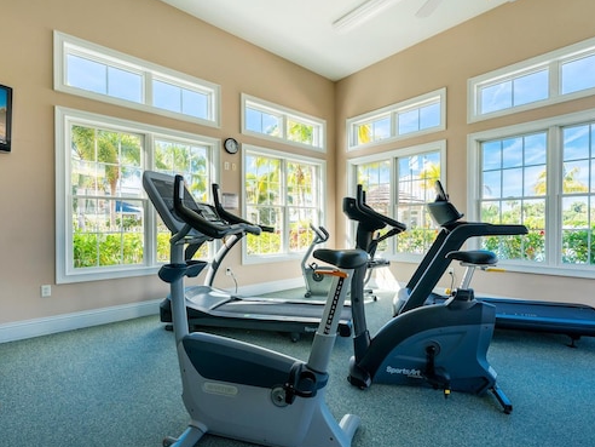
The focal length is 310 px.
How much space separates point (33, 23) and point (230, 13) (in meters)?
2.28

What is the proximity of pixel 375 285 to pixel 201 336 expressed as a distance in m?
4.36

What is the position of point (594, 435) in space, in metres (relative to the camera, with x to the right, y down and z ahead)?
(1.61, 1.15, 1.64)

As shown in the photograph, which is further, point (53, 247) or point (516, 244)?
point (516, 244)

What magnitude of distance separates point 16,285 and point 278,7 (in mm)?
4516

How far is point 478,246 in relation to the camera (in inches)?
171

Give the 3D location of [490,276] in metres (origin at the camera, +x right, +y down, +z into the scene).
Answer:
(2.67, 0.74, 4.23)

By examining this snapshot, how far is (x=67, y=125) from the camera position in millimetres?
3518

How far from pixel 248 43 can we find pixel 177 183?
453cm

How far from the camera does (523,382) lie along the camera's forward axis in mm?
2211

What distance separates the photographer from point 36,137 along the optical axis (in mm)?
3300

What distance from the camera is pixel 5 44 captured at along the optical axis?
314cm

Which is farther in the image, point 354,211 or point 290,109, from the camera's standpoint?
point 290,109

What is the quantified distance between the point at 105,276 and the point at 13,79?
2215mm

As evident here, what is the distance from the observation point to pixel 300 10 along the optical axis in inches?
168

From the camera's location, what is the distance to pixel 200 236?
166 centimetres

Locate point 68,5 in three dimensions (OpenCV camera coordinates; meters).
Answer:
(-2.52, -2.40, 3.49)

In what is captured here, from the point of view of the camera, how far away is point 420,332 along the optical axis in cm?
201

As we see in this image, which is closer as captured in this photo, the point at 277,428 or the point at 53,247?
the point at 277,428

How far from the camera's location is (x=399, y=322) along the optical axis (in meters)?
2.07

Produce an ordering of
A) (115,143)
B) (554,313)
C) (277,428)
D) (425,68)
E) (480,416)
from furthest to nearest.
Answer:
1. (425,68)
2. (115,143)
3. (554,313)
4. (480,416)
5. (277,428)

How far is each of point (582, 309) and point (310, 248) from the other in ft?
10.5

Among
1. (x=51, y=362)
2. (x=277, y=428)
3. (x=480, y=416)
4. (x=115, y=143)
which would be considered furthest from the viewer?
(x=115, y=143)
